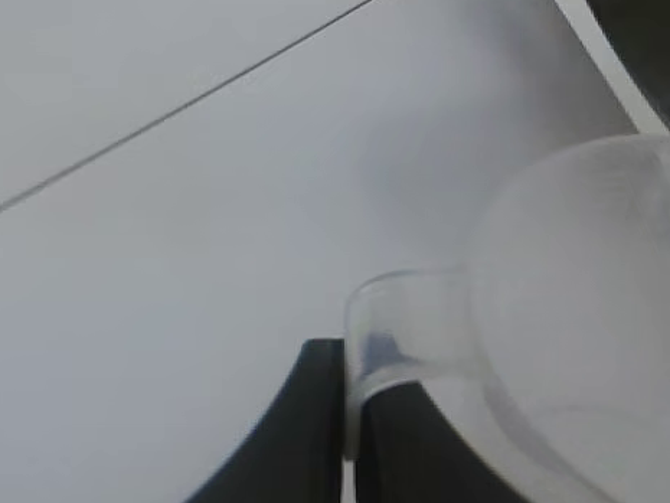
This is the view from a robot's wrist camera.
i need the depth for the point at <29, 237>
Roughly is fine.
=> About 0.42 m.
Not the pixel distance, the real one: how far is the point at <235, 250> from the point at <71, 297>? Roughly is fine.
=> Close to 0.09 m.
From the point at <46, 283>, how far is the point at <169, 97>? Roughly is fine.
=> Just about 0.13 m.
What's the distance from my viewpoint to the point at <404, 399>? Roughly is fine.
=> I'd say 0.10 m.
